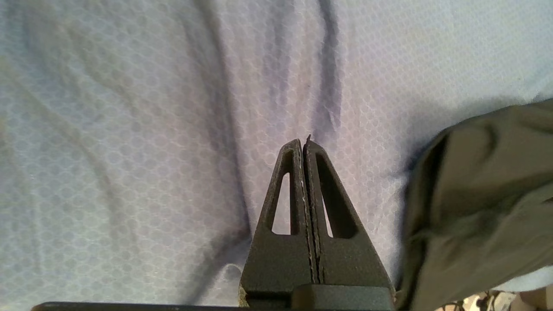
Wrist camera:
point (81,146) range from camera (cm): 15.9
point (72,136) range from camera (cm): 15.8
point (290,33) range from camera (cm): 18.8
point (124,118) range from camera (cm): 16.3
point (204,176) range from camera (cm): 18.1
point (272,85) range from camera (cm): 18.6
